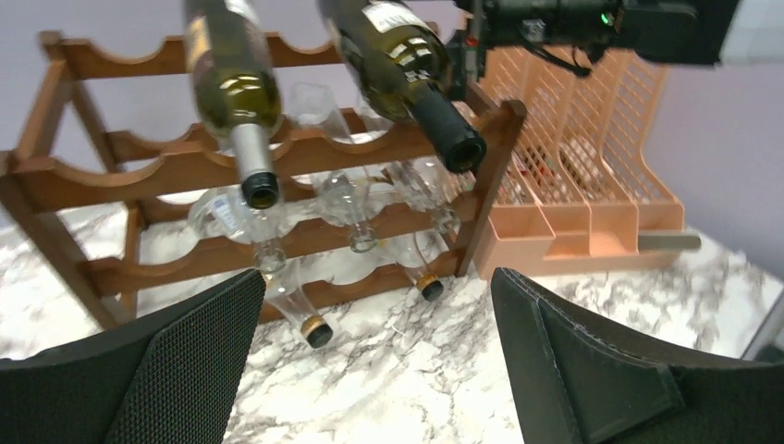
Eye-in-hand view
Suppose another picture is butted against this photo's left edge. Is the wine rack at pixel [47, 187] nearer that shared border than the opposite edge? -> yes
Taking the gripper as zero, is the labelled bottle at pixel [284, 295]'s sideways error toward the camera's left or right? -> left
If a fog effect that thickens with distance were added to this image, which of the wine bottle at pixel [390, 48] or the labelled bottle at pixel [284, 295] would look more washed out? -> the labelled bottle
If the labelled bottle at pixel [284, 295] and the wine bottle at pixel [390, 48] were slid sideways until both sat on one line of sight from the camera, which would be hidden behind the other, the wine bottle at pixel [390, 48] or the labelled bottle at pixel [284, 295]? -> the labelled bottle
